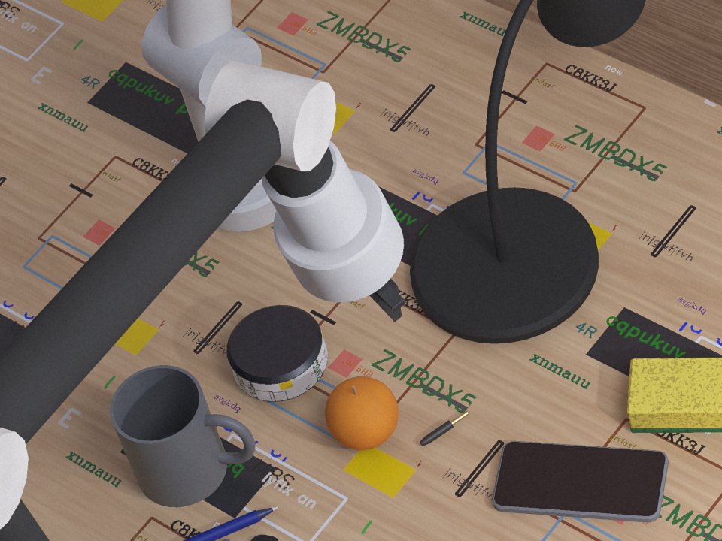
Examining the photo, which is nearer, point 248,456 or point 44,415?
point 44,415

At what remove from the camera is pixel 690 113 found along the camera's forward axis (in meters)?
2.75

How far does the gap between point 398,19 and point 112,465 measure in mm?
546

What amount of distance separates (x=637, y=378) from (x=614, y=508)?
0.386ft

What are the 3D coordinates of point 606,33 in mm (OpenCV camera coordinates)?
(214, -207, 2639)

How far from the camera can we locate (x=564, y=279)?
2638 millimetres

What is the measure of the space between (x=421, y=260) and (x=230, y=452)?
254 mm

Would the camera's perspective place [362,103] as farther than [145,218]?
Yes

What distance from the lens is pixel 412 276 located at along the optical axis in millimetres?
2673

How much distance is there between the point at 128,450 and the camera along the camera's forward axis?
253.6 cm

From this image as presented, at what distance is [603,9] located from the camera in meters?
2.62

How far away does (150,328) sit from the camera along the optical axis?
8.887ft

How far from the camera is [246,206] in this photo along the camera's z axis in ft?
8.96

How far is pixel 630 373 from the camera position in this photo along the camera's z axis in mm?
2549

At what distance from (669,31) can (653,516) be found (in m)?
1.36

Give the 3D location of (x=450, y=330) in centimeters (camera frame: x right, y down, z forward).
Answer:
(7.8, 5.3, 263.6)

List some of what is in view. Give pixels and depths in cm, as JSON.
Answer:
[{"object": "plug", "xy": [441, 430], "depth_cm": 257.7}, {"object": "can", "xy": [277, 353], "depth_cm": 262.2}]

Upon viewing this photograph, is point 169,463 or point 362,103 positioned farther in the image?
point 362,103
